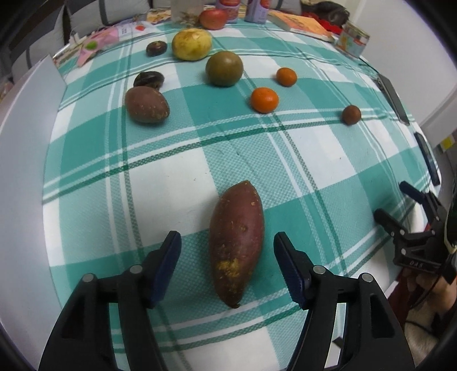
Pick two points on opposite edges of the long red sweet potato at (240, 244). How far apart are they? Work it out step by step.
True span ≈ 3.6 cm
Opposite edges: (208, 244), (262, 244)
Span in the image = 262 - 208 = 54 px
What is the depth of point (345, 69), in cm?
28.6
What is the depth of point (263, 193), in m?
0.16
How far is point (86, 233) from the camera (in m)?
0.13
